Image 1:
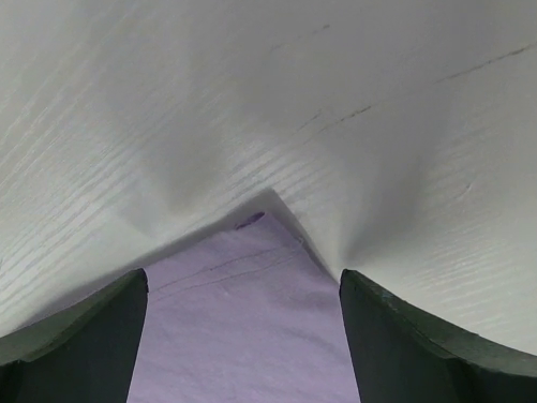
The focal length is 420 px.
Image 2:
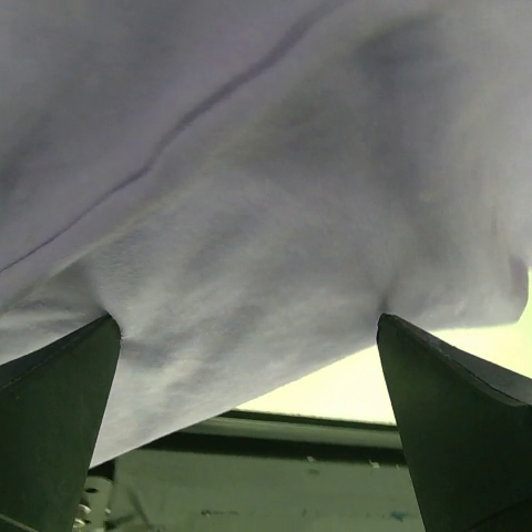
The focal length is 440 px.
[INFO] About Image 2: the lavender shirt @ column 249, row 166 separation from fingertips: 5.9 cm
